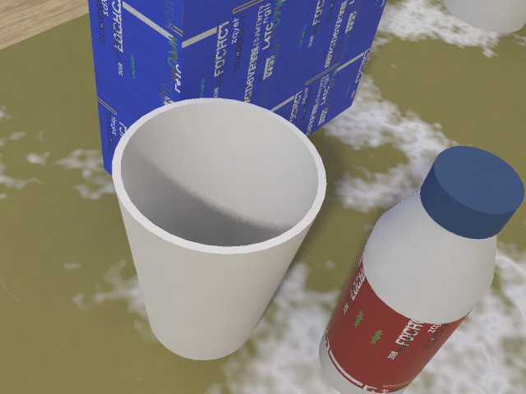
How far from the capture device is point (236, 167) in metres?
0.257

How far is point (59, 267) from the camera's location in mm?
292

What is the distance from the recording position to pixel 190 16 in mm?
220

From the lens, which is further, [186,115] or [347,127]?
[347,127]

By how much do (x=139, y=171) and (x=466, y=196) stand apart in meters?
0.125

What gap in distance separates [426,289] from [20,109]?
28.4 cm

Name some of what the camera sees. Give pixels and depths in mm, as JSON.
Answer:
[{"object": "cup", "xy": [218, 201], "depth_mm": 271}]

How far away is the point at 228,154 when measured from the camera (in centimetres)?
25.2

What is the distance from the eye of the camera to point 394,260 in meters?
0.201

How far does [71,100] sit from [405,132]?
23.2 centimetres

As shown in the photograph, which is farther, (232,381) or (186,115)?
(232,381)

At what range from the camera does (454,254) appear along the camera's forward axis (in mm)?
189

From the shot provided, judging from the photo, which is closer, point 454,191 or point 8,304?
point 454,191

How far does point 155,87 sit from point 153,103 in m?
0.010

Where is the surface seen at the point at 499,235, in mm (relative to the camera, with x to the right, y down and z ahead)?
(147, 24, 352)

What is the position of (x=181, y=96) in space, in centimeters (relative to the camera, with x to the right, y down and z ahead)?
(-3.6, -4.4, 24.7)

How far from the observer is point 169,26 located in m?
0.226

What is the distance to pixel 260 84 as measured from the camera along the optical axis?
29.3 centimetres
